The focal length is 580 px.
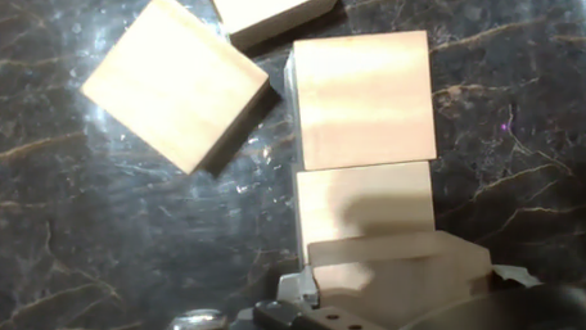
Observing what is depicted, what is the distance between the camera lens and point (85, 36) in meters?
0.308

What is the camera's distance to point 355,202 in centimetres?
26.0

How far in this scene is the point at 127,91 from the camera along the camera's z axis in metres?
0.253

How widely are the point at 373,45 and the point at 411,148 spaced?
49mm

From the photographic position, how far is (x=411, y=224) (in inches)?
10.33

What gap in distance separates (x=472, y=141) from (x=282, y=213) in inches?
4.41

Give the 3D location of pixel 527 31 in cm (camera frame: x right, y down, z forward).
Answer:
(12.9, -7.4, 31.9)

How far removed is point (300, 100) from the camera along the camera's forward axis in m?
0.257

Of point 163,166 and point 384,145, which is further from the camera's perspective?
point 163,166

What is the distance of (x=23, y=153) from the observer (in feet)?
1.015

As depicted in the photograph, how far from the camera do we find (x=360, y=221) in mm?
261

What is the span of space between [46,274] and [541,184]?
273mm

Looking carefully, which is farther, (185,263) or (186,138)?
(185,263)

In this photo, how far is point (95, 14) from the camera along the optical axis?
1.009 feet

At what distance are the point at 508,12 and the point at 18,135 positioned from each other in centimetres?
27.2

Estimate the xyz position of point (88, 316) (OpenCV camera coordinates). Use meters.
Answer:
(-0.109, 0.081, 0.315)

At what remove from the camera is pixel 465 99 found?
1.047ft

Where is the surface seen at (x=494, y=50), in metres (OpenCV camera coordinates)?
(0.111, -0.063, 0.319)

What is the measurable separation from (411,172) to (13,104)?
20.9 cm

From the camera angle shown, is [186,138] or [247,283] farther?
[247,283]

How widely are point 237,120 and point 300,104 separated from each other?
1.17 inches
